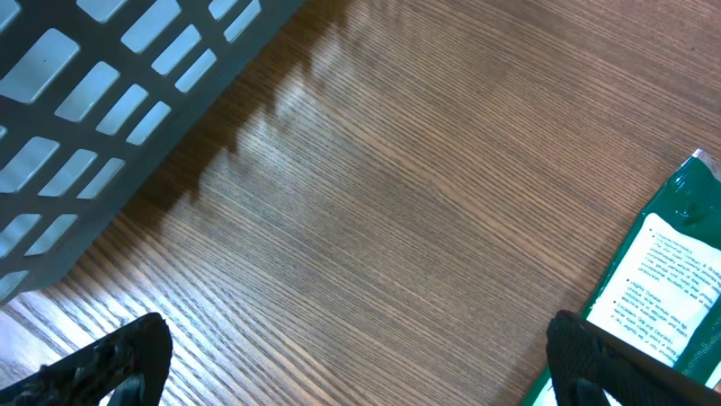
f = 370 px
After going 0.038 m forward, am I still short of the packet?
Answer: yes
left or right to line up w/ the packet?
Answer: right
